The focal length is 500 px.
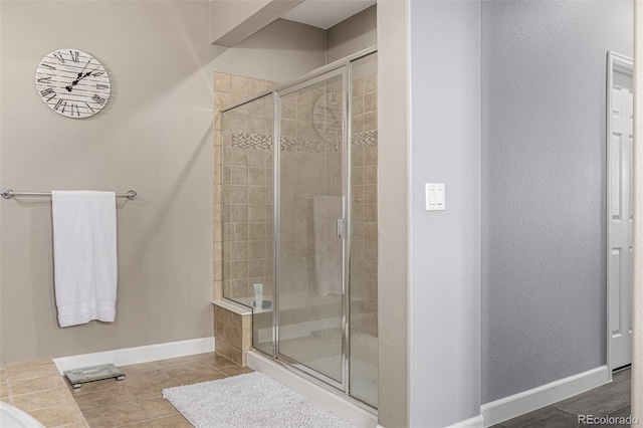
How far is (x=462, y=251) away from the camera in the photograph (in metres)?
2.24

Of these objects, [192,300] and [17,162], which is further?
[192,300]

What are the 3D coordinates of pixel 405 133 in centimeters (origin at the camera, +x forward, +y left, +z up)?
(205, -34, 33)

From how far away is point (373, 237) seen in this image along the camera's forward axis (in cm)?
241

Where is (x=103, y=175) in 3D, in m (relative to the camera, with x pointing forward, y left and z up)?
(3.33, 1.44, 0.26)

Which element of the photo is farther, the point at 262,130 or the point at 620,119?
the point at 262,130

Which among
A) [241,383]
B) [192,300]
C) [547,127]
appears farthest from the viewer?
[192,300]

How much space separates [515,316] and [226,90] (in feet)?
8.52

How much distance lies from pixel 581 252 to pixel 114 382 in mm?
2766

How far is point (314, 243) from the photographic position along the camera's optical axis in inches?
111

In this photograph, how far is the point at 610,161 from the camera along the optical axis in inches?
107

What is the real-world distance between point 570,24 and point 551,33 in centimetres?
15

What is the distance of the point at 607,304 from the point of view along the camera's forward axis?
8.98 feet

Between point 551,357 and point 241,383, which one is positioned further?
point 241,383

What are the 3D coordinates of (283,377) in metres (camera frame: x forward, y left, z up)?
(2.97, 0.22, -0.96)

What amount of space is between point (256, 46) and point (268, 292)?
1.99 m

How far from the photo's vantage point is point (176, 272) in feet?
11.8

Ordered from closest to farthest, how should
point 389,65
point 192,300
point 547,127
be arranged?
1. point 389,65
2. point 547,127
3. point 192,300

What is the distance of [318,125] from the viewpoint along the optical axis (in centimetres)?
275

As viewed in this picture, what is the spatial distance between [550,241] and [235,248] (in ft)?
6.84

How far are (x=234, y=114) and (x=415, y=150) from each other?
1.94 metres

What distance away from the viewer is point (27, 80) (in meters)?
3.07

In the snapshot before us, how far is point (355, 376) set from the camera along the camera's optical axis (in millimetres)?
2477
